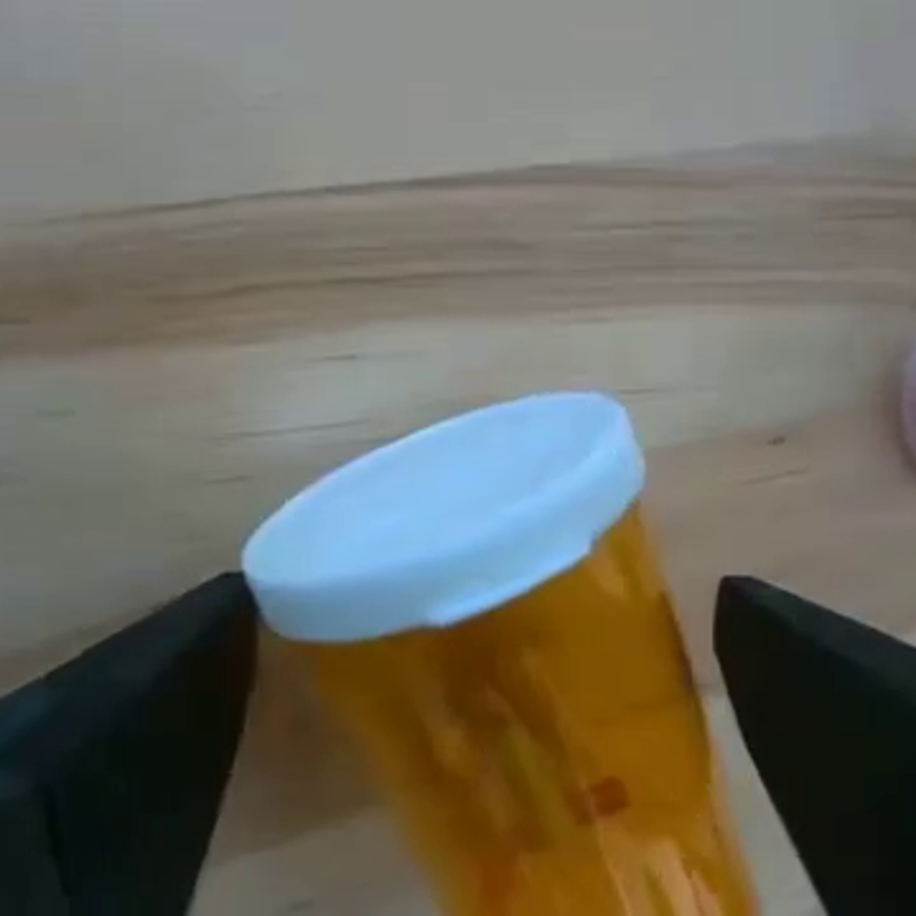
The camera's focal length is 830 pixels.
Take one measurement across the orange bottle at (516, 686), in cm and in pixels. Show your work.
Physical size ≈ 4.1 cm
Endpoints: (346, 729), (681, 645)
Apparent size = √((681 − 346)² + (729 − 645)²) = 345 px
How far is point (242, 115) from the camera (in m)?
0.103
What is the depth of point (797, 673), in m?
0.087
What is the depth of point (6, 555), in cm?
10.0
